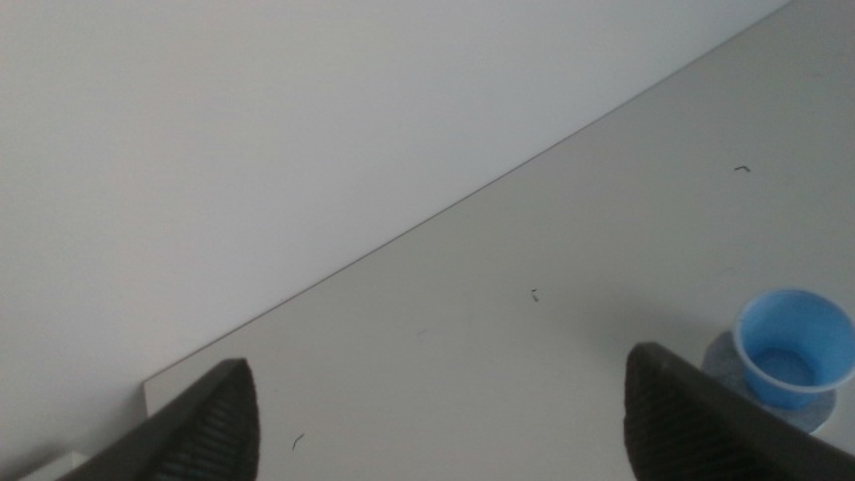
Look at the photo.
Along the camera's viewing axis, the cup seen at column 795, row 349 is 17.5 inches out.
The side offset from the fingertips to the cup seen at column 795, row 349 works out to 10.5 inches right.
